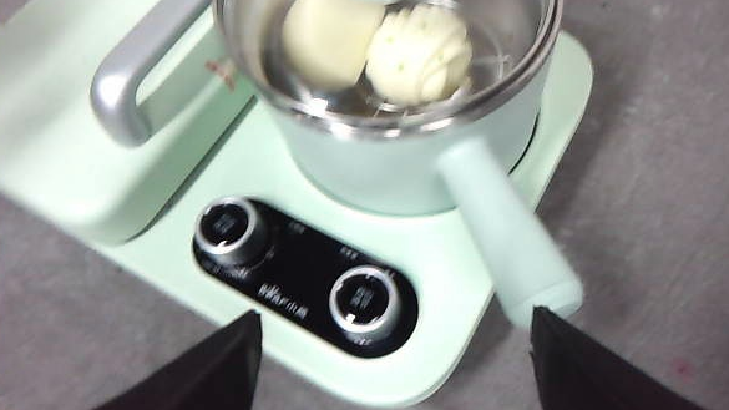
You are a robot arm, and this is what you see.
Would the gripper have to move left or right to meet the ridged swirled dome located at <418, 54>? From what I can see, right.
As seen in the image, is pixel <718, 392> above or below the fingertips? Pixel <718, 392> appears below the fingertips in the image.
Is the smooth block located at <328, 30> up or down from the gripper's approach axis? It's up.
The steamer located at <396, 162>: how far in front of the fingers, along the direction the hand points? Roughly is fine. 5 inches.
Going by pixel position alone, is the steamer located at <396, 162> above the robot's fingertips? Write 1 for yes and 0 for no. 1.
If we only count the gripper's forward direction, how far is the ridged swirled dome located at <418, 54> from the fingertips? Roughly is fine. Roughly 7 inches ahead of the tips.
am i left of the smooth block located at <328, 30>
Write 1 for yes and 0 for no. 0
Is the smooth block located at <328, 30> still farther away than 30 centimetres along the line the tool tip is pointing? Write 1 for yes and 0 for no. 0
